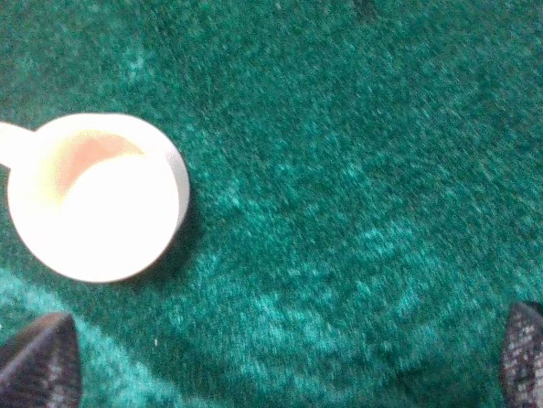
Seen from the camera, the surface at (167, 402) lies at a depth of 9.5 in.
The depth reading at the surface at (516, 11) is 8.6 in.
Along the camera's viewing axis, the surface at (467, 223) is 9.1 in out.
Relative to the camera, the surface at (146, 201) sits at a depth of 8.7 in.
